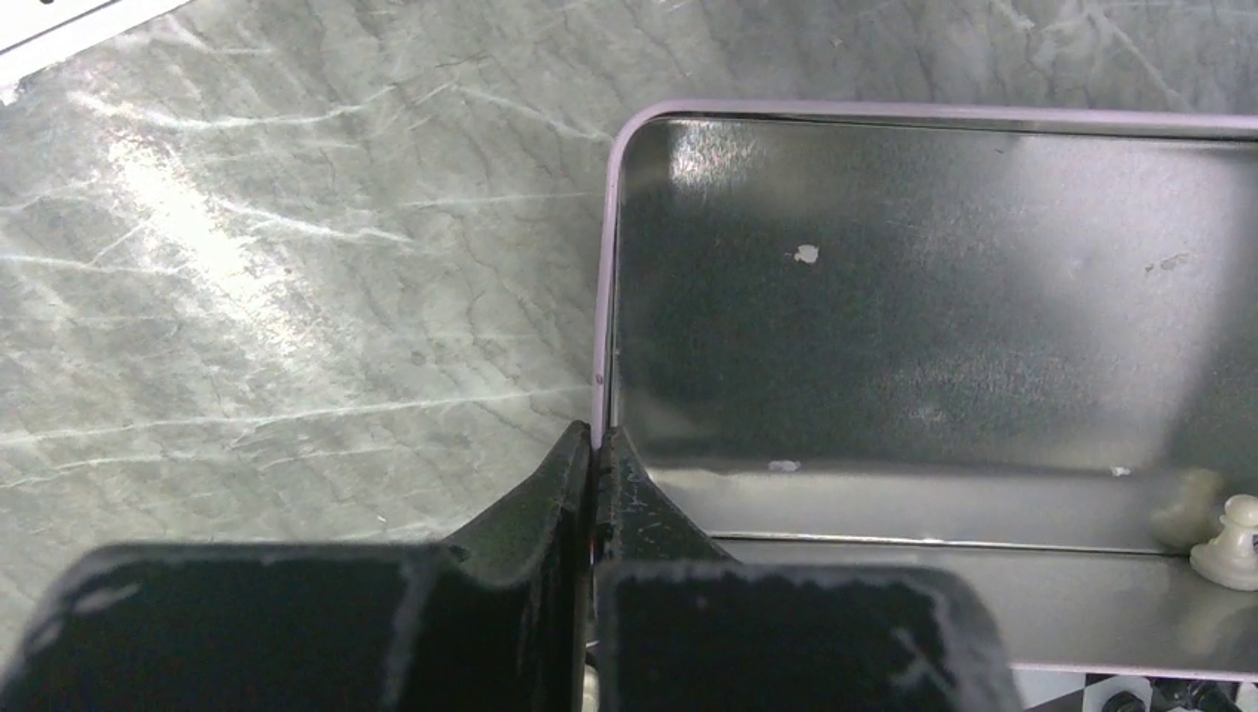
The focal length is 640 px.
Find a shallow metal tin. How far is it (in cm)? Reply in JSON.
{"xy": [927, 340], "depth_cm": 17.5}
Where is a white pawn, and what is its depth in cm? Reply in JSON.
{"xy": [1224, 559], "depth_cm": 17.5}
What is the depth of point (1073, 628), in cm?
16.3
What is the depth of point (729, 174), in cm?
15.8
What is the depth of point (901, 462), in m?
0.185
